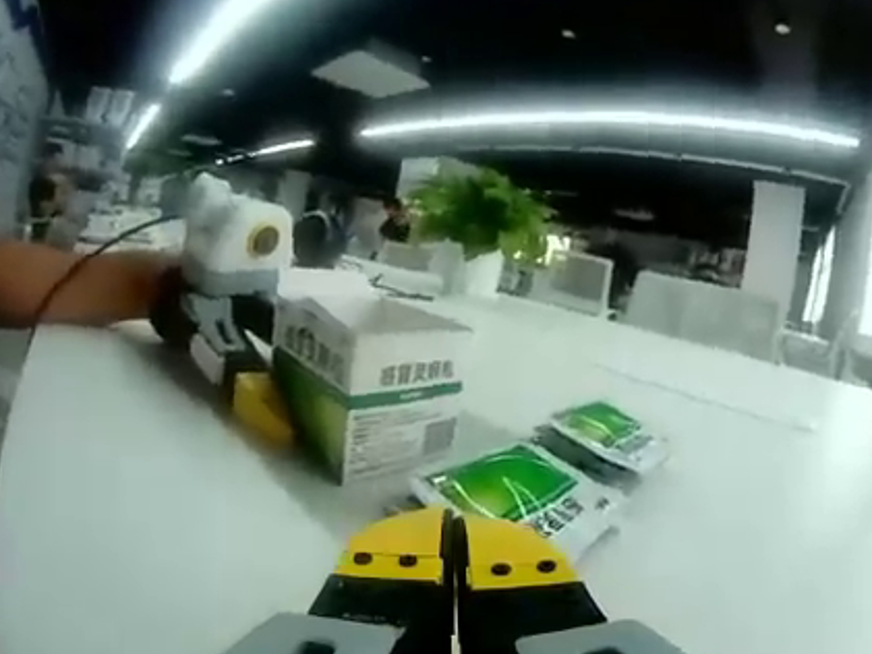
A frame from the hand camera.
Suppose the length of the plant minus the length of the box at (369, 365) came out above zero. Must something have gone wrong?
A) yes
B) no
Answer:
B
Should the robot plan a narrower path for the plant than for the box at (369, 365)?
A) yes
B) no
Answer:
B
